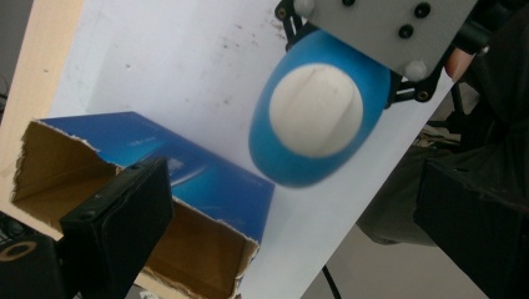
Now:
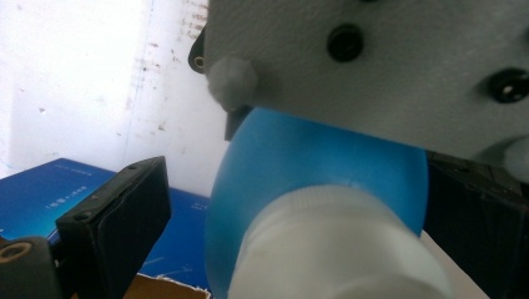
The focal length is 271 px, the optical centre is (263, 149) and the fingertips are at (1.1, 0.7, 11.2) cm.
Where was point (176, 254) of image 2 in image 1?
[232, 208]
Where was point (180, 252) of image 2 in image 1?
[234, 207]
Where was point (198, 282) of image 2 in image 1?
[251, 234]
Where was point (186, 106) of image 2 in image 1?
[253, 86]
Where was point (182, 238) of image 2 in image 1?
[235, 198]
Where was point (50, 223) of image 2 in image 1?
[132, 157]
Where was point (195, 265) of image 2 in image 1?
[247, 221]
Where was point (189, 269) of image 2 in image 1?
[242, 222]
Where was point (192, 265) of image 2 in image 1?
[245, 220]
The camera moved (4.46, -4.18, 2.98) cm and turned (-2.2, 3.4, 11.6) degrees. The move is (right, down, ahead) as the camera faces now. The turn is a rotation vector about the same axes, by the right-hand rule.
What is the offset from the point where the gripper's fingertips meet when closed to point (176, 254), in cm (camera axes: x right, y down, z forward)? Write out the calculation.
In image 1: (232, 208)
Lens distortion: small
With the camera's turn undone = (232, 208) rotated by (2.2, -3.4, -11.6) degrees = (227, 204)
Parallax in x = 227 - 176 = 51 px
Pixels from centre = 227 - 263 = -36 px
Depth = (focal length * move right - pixels from centre * move ahead) / parallax = (271 * 4.46 - (-36) * 2.98) / 51 = (1208.66 - (-107.28)) / 51 = 1315.94 / 51 = 25.8 cm
Right of the camera = (x - centre x) * depth / focal length = (176 - 263) * 25.8 / 271 = -8.3 cm
Down from the camera = (y - centre y) * depth / focal length = (254 - 149) * 25.8 / 271 = 10.0 cm
From the fingertips = (right, down, depth) - fingertips = (-8.3, 10.0, 25.8) - (1.1, 0.7, 11.2) = (-9.4, 9.3, 14.6) cm
Is that point where the fingertips would close? no
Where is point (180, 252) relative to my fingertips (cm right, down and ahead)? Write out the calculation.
In image 1: (234, 207)
Lens distortion: small
With the camera's turn undone = (234, 207) rotated by (2.2, -3.4, -11.6) degrees = (229, 203)
Parallax in x = 229 - 180 = 49 px
Pixels from centre = 229 - 263 = -34 px
Depth = (focal length * move right - pixels from centre * move ahead) / parallax = (271 * 4.46 - (-34) * 2.98) / 49 = (1208.66 - (-101.32)) / 49 = 1309.98 / 49 = 26.7 cm
Right of the camera = (x - centre x) * depth / focal length = (180 - 263) * 26.7 / 271 = -8.2 cm
Down from the camera = (y - centre y) * depth / focal length = (252 - 149) * 26.7 / 271 = 10.1 cm
From the fingertips = (right, down, depth) - fingertips = (-8.2, 10.1, 26.7) - (1.1, 0.7, 11.2) = (-9.3, 9.4, 15.5) cm
Is that point where the fingertips would close? no
